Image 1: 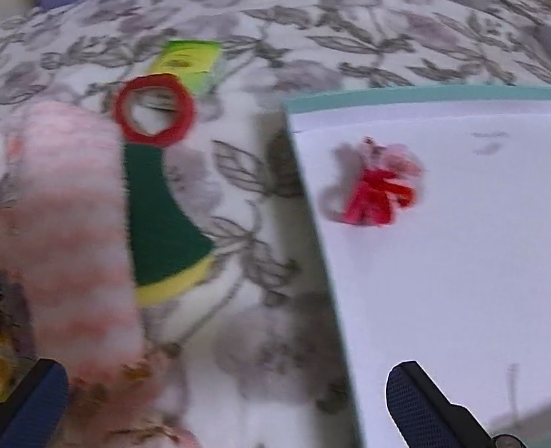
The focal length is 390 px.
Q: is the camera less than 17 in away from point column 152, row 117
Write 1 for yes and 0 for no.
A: 1
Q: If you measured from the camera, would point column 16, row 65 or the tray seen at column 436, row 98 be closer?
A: The tray seen at column 436, row 98, it seems.
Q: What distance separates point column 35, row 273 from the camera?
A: That's 5.0 in.
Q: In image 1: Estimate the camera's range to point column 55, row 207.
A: 5.4 in or so.
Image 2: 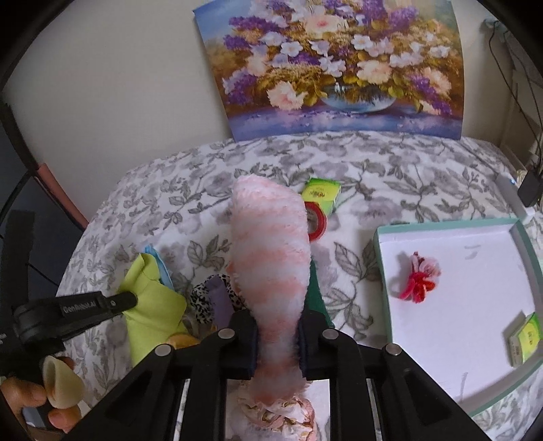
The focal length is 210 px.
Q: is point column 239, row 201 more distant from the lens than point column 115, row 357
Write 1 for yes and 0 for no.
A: 0
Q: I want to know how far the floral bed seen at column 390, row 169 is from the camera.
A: I'd say 12.2 in.
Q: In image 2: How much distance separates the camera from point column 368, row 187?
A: Close to 11.7 in.
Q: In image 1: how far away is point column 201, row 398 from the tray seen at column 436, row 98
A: It comes to 9.8 in.
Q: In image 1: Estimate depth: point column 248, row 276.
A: About 8.3 in.
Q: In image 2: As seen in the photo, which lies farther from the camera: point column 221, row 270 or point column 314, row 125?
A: Point column 314, row 125 is further.
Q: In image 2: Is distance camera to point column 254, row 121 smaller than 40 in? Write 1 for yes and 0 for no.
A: 1
